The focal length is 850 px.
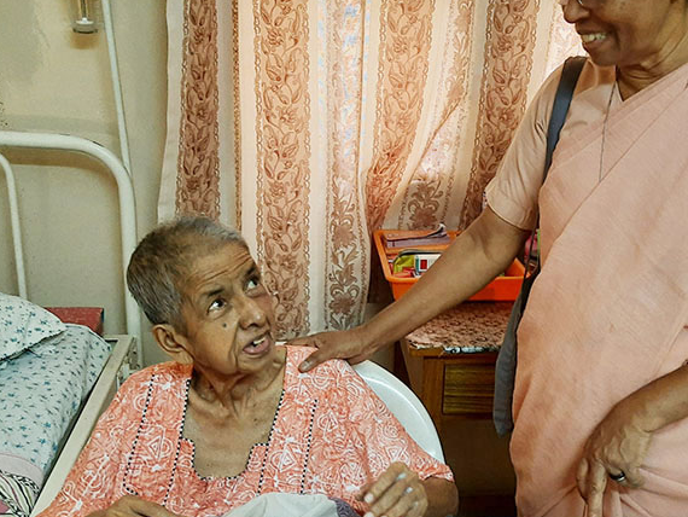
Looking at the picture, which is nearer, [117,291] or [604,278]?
[604,278]

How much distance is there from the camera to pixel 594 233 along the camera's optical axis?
56.8 inches

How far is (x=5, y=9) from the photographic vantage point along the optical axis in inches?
98.5

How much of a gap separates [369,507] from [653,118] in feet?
2.62

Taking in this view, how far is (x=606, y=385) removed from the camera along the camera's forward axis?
1.43 m

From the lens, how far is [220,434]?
1.54 metres

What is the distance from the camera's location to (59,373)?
2.21m

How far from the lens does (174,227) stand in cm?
153

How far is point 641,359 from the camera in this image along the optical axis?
4.58ft

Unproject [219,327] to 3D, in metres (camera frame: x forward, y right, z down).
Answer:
(1.48, -0.21, 0.12)

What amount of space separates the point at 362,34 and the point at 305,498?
1.42 m

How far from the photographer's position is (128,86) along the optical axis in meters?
2.55

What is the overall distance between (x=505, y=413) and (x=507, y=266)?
0.34m

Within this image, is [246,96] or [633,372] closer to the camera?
[633,372]

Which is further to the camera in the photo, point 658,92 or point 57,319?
point 57,319

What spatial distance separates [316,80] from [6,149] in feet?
3.07

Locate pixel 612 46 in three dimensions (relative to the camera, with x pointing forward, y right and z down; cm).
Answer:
(139, 45, -35)

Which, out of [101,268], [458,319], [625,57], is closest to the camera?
[625,57]

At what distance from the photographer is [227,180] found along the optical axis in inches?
98.0

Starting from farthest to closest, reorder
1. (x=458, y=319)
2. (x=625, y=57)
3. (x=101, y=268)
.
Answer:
(x=101, y=268)
(x=458, y=319)
(x=625, y=57)

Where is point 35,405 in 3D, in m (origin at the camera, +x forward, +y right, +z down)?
(2.08, -0.72, 0.35)

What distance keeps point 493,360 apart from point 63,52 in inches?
58.9

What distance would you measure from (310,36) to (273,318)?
1051 millimetres
